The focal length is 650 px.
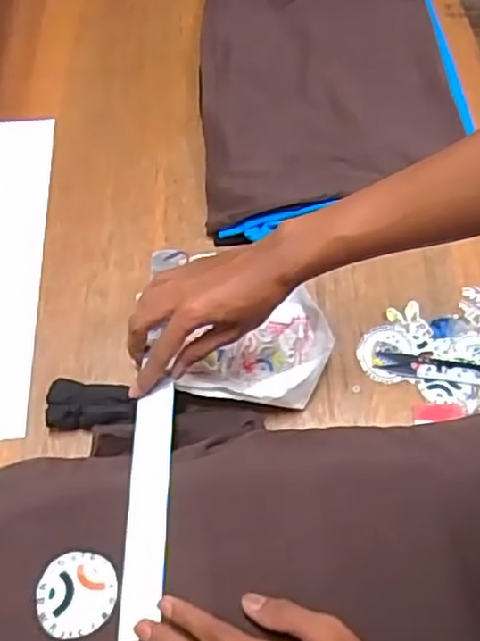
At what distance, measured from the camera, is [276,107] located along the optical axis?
2.654 feet

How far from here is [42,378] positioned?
0.696m

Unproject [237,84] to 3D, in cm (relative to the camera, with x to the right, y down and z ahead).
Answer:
(-0.2, -31.2, 82.1)

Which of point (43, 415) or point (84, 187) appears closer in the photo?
point (43, 415)

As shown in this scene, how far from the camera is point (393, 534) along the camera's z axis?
532mm

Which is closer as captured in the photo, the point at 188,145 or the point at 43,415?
the point at 43,415

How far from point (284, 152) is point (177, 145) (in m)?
0.156

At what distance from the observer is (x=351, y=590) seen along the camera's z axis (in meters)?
0.522

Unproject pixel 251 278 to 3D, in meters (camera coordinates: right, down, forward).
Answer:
(0.011, -0.038, 0.542)

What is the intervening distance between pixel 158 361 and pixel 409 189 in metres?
0.250

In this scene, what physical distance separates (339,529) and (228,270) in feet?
0.738

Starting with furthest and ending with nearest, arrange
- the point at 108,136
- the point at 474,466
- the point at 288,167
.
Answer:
the point at 108,136
the point at 288,167
the point at 474,466

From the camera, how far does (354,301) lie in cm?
73.1

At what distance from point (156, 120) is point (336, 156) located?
0.866 feet

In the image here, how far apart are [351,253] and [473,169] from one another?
0.389 ft

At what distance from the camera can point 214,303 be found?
21.32 inches

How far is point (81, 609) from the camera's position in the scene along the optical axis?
0.513 m

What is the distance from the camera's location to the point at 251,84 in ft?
2.699

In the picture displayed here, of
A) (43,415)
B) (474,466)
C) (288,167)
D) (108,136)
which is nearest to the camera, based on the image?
(474,466)

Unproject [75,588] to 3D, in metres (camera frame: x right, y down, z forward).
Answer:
(-0.118, 0.191, 0.518)

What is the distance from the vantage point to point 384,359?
0.699 metres

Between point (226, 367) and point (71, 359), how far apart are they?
0.530ft
